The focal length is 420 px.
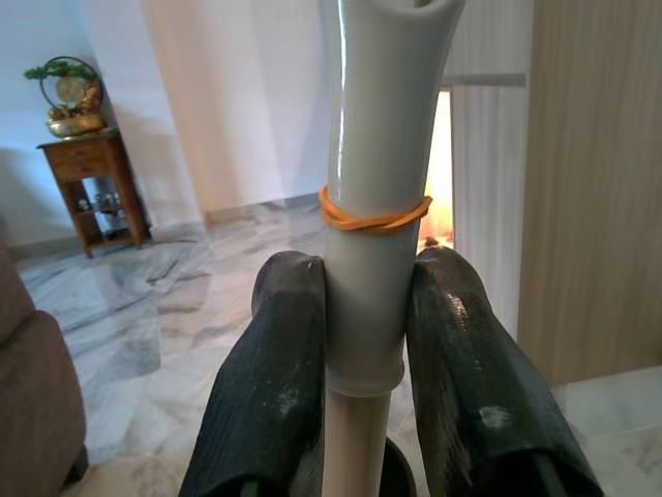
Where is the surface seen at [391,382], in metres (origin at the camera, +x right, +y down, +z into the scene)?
(0.014, 0.033, 0.101)

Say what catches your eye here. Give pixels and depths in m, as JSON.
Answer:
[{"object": "grey-white dustpan handle", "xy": [379, 207], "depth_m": 0.080}]

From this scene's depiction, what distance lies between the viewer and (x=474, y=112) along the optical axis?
1.140 m

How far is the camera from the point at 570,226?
3.105 ft

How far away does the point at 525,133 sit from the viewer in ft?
2.966

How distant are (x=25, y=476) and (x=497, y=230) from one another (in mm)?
1210

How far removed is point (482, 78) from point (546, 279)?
1.716 ft

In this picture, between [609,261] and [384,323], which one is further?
[609,261]

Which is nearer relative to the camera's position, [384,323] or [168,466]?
[384,323]

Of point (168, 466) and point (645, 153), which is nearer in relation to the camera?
point (645, 153)

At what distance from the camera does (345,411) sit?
104 mm

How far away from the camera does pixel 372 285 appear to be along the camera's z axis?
0.282ft

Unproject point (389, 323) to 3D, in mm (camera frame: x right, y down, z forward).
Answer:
(12, 17, 92)

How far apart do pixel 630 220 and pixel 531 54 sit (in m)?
0.443

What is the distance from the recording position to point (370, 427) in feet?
0.354

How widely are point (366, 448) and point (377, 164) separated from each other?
78 millimetres

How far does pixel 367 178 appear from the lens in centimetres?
7.8

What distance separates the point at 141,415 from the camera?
4.248ft
